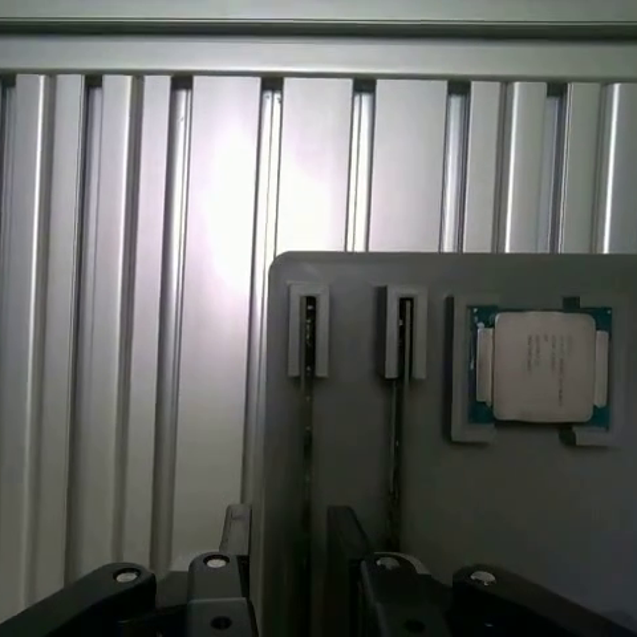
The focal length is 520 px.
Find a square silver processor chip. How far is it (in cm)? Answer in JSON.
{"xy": [544, 351], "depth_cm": 19.8}
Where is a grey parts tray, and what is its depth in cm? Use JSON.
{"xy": [564, 504], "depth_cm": 21.0}
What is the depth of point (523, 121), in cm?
21.8
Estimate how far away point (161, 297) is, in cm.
22.7
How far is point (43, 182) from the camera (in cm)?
22.9
